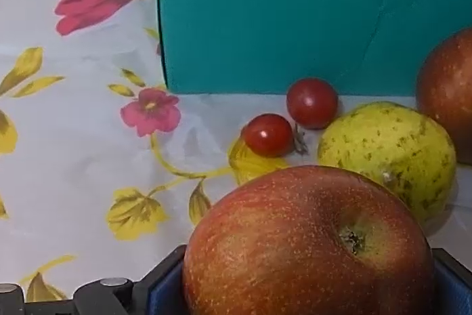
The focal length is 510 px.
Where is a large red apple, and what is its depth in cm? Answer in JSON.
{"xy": [308, 276], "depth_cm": 10.2}
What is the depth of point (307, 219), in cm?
10.9
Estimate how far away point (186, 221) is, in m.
0.224
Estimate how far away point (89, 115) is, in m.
0.250
